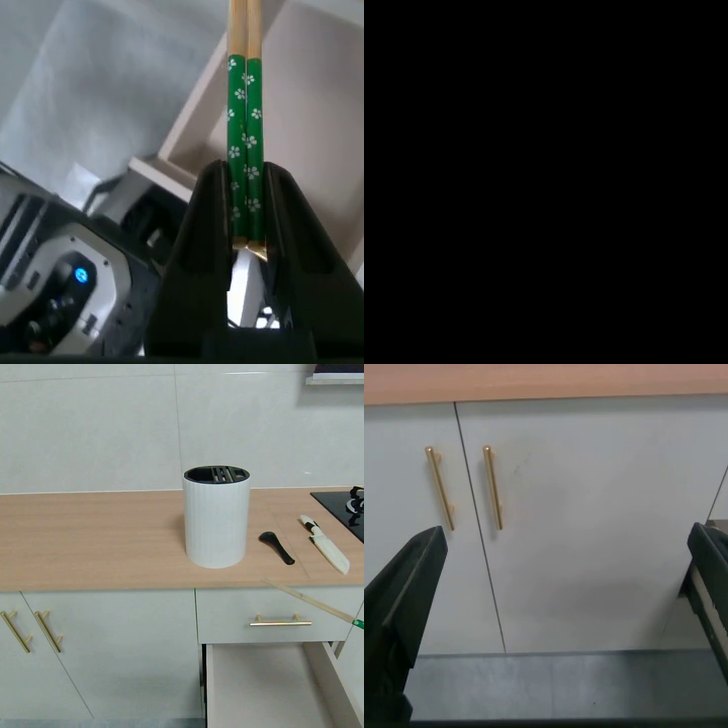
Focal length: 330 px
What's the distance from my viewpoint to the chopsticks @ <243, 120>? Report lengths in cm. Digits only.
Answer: 13.8
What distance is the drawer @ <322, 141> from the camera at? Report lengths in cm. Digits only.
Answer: 60.6
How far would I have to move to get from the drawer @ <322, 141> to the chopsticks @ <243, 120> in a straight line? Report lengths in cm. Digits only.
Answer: 53.0
